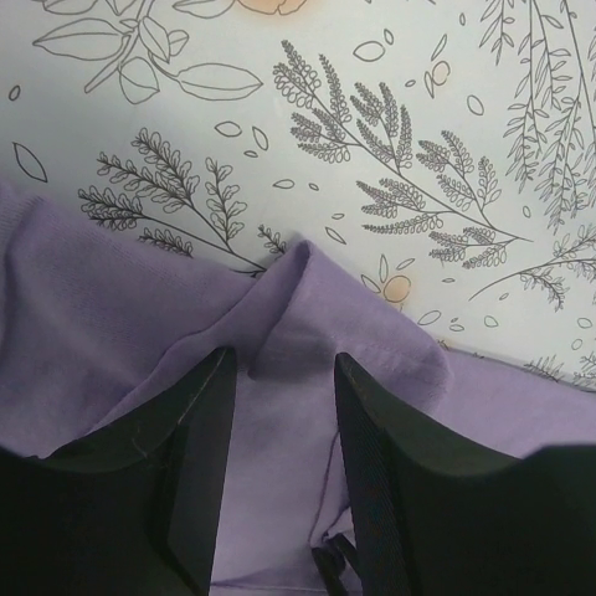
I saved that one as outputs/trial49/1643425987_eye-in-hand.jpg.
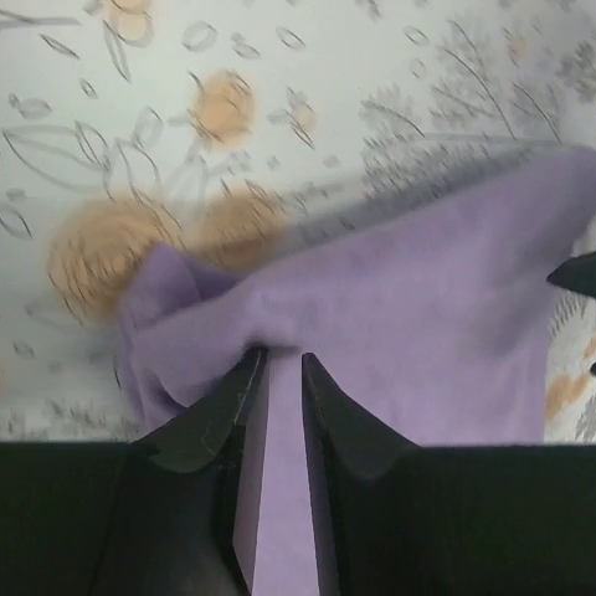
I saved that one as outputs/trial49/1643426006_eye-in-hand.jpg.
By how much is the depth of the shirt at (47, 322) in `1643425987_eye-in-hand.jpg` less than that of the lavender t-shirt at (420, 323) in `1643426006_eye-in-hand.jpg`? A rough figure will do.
3 in.

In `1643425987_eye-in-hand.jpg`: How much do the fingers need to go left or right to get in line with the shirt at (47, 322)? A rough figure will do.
2 in to the left.

